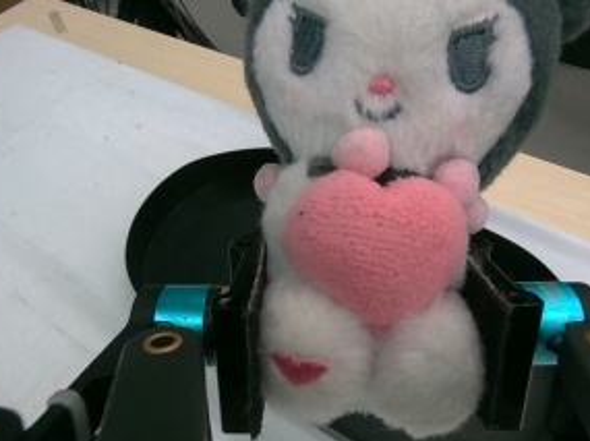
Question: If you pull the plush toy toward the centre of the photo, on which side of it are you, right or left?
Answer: left

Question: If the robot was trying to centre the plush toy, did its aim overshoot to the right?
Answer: no

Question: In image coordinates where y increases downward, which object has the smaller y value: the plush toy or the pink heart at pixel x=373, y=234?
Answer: the plush toy

